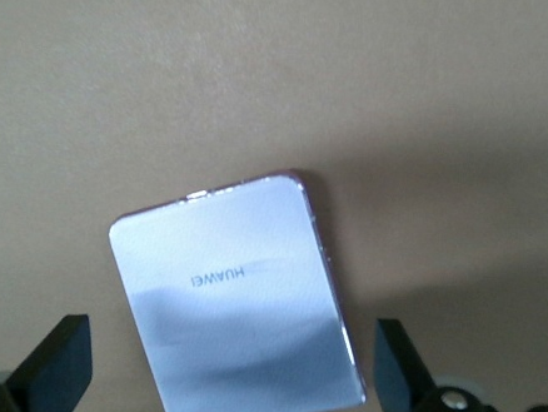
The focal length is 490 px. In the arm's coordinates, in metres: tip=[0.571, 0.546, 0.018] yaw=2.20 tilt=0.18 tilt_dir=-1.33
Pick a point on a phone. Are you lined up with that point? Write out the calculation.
Phone: at (239, 299)
Spot straight below the gripper: (243, 321)
Error right in the image: about -0.001 m
Error up in the image: about 0.008 m
Image right, in the arm's axes = (cos(yaw), sin(yaw)) = (cos(2.20), sin(2.20)) = (-0.589, 0.808)
Image up, in the arm's axes = (-sin(yaw), cos(yaw)) = (-0.808, -0.589)
Move = error right * image right + error up * image up = -0.001 * (-0.589, 0.808) + 0.008 * (-0.808, -0.589) = (-0.006, -0.006) m
Goal = tip + move = (0.571, 0.546) + (-0.006, -0.006) = (0.565, 0.540) m
Length of the move = sqrt((-0.006)^2 + (-0.006)^2) = 0.008 m
Lined up (within 0.02 m)? 0.008 < 0.02, so yes
